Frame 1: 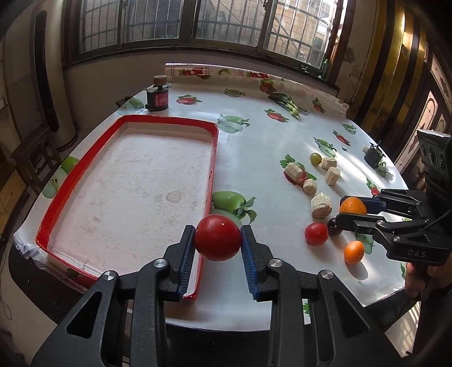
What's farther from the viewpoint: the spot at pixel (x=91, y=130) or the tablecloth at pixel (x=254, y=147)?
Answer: The spot at pixel (x=91, y=130).
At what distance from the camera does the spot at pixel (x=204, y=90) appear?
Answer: Roughly 0.557 m.
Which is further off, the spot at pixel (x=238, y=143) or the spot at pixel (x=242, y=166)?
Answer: The spot at pixel (x=238, y=143).
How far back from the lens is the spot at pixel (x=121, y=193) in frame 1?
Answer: Roughly 0.216 m.
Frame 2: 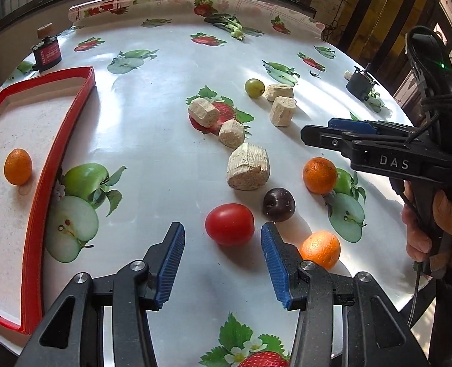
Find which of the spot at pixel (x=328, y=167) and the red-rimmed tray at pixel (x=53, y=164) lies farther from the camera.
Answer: The spot at pixel (x=328, y=167).
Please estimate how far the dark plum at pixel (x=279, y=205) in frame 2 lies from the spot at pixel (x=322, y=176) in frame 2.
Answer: Roughly 0.058 m.
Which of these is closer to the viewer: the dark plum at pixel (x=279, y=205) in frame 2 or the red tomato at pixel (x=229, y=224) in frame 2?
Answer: The red tomato.
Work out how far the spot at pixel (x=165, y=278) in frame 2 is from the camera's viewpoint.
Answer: Roughly 0.076 m.
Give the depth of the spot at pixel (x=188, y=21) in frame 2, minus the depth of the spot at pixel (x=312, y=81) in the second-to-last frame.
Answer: -0.713 m.
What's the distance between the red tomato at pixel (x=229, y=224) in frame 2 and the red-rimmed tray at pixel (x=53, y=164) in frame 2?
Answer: Roughly 0.155 m.
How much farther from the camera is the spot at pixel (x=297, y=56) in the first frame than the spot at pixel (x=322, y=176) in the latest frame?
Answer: 0.993 m.
